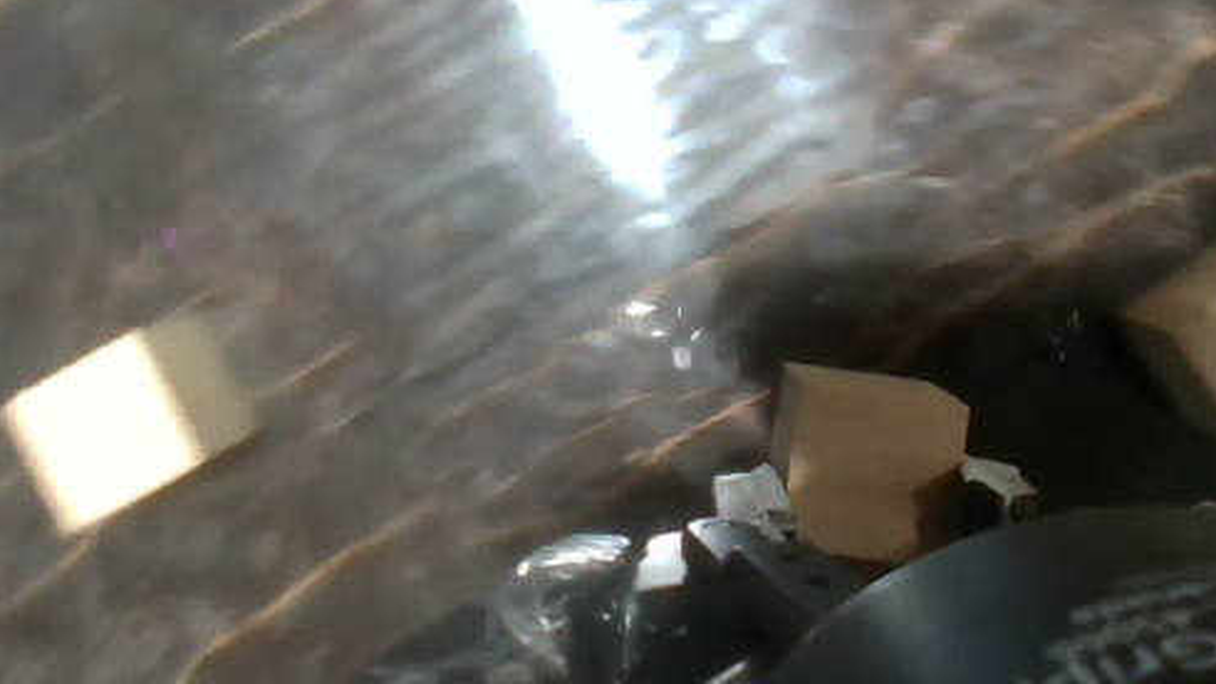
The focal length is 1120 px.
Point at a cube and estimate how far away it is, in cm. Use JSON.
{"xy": [137, 412], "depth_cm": 22.7}
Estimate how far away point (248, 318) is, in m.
0.256
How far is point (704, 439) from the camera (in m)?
0.257
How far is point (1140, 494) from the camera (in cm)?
25.7
